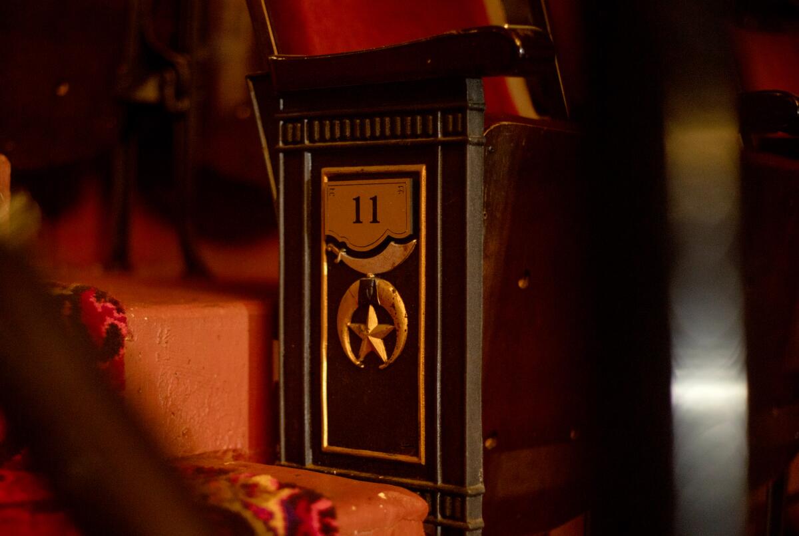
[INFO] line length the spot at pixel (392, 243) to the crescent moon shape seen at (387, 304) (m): 0.07
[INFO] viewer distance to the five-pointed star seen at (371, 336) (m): 1.77
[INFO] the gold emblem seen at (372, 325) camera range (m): 1.77
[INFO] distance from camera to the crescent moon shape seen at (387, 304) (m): 1.76
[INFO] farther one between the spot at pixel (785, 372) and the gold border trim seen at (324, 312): spot at pixel (785, 372)
